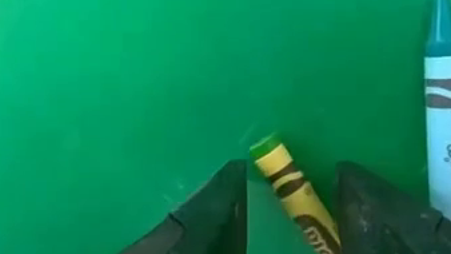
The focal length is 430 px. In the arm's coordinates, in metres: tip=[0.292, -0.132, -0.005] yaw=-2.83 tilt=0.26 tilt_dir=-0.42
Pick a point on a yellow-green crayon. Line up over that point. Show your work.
Yellow-green crayon: at (307, 211)
Where the gripper would land: (293, 179)
Error right in the picture ≈ 0.004 m
Error up in the picture ≈ -0.008 m
Picture right, in the arm's axes = (cos(yaw), sin(yaw)) = (cos(-2.83), sin(-2.83)) = (-0.952, -0.307)
Picture up, in the arm's axes = (-sin(yaw), cos(yaw)) = (0.307, -0.952)
Move = error right × picture right + error up × picture up = 0.004 × (-0.952, -0.307) + (-0.008) × (0.307, -0.952) = (-0.006, 0.006) m
New position = tip + move = (0.292, -0.132) + (-0.006, 0.006) = (0.286, -0.126) m
Length of the move = √((-0.006)² + 0.006²) = 0.008 m
Lined up before moving (within 0.02 m)? 0.008 < 0.02, so yes
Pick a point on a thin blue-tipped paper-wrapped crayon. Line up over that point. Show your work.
Thin blue-tipped paper-wrapped crayon: at (446, 94)
Where the gripper would land: (293, 179)
Error right in the picture ≈ 0.033 m
Error up in the picture ≈ 0.023 m
Picture right, in the arm's axes = (cos(yaw), sin(yaw)) = (cos(-2.83), sin(-2.83)) = (-0.952, -0.307)
Picture up, in the arm's axes = (-sin(yaw), cos(yaw)) = (0.307, -0.952)
Move = error right × picture right + error up × picture up = 0.033 × (-0.952, -0.307) + 0.023 × (0.307, -0.952) = (-0.024, -0.032) m
New position = tip + move = (0.292, -0.132) + (-0.024, -0.032) = (0.268, -0.164) m
Length of the move = √((-0.024)² + (-0.032)²) = 0.040 m
Lined up before moving (within 0.02 m)? 0.040 ≥ 0.02, so no
